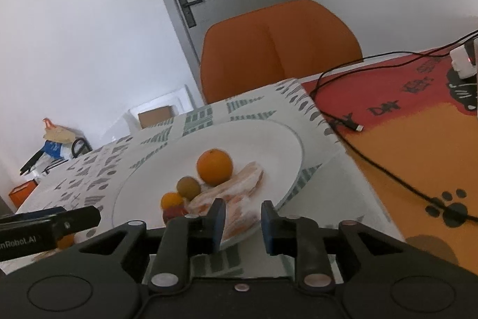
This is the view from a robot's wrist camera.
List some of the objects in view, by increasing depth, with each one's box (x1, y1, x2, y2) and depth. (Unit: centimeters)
orange fruit: [161, 192, 184, 210]; 25.5 cm
brown round fruit: [176, 176, 201, 201]; 26.6 cm
orange fruit: [196, 149, 233, 187]; 27.2 cm
white plate: [112, 120, 303, 249]; 27.7 cm
orange chair: [201, 0, 362, 103]; 73.3 cm
brown cardboard box: [138, 106, 174, 128]; 174.7 cm

